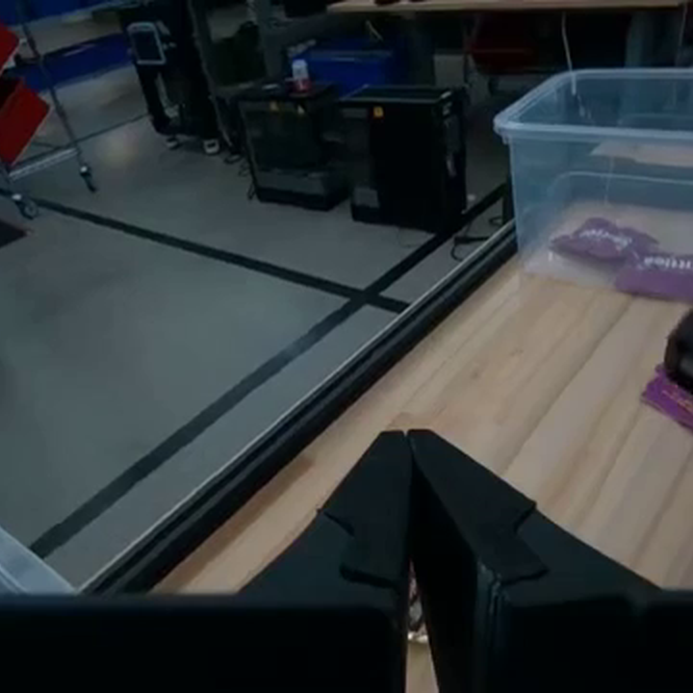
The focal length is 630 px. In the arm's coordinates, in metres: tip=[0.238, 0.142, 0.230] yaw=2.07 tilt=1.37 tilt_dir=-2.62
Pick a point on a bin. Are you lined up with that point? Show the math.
Bin: at (674, 154)
Spot straight below the gripper: below the picture
Error right in the picture ≈ 0.227 m
Error up in the picture ≈ 0.382 m
Picture right, in the arm's axes = (cos(yaw), sin(yaw)) = (cos(2.07), sin(2.07)) = (-0.479, 0.878)
Picture up, in the arm's axes = (-sin(yaw), cos(yaw)) = (-0.878, -0.479)
Move = error right · picture right + error up · picture up = 0.227 · (-0.479, 0.878) + 0.382 · (-0.878, -0.479) = (-0.444, 0.016) m
New position = tip + move = (0.238, 0.142) + (-0.444, 0.016) = (-0.206, 0.158) m
Length of the move = √((-0.444)² + 0.016²) = 0.444 m
Lined up (within 0.02 m)? 0.444 ≥ 0.02, so no
